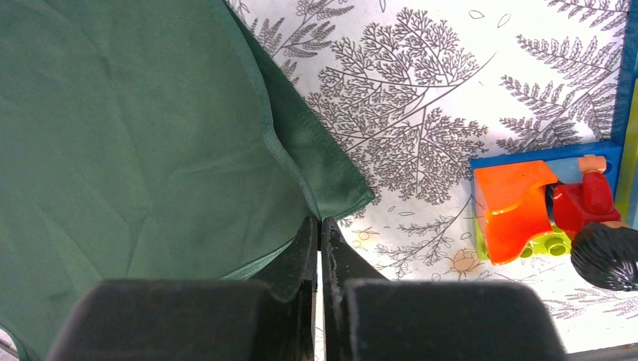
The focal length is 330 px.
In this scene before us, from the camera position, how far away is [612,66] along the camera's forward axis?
5.62 inches

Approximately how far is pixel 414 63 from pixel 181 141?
0.477 ft

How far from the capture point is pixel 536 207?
0.156 meters

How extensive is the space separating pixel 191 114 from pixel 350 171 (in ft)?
0.333

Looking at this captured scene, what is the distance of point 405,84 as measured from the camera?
165 mm

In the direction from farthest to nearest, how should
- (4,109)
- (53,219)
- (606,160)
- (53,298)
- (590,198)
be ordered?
(53,298), (53,219), (4,109), (606,160), (590,198)

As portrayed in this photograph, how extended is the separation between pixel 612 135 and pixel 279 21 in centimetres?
17.2

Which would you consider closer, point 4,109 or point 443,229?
point 443,229

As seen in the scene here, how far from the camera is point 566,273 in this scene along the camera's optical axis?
19.9 cm

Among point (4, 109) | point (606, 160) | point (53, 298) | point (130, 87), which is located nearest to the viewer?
point (606, 160)

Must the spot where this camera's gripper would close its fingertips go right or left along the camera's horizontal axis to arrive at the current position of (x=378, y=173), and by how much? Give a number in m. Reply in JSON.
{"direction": "right", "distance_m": 0.034}

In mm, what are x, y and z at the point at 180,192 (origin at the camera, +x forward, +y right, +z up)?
(227, -99, -6)

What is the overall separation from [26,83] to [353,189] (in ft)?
0.728

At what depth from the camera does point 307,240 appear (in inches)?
4.35

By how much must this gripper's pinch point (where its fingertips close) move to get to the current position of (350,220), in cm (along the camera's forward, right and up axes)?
(6.3, 2.0, -0.6)

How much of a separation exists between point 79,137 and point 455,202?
25.1cm

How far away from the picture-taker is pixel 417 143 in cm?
17.8

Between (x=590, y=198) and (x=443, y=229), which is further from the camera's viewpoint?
(x=443, y=229)

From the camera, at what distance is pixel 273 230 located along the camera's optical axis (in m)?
0.223

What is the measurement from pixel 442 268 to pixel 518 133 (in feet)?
0.325

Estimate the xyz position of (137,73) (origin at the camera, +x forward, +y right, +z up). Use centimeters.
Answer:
(18.9, -10.8, 6.5)

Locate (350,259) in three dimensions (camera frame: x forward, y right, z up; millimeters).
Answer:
(93, 8, -22)

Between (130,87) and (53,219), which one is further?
(53,219)

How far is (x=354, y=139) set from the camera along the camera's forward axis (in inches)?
7.27

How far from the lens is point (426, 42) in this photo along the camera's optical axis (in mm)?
154

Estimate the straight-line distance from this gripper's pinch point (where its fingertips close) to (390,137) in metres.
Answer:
0.066

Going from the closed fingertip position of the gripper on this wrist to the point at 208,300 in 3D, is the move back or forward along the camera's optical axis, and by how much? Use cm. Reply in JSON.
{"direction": "back", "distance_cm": 11.7}
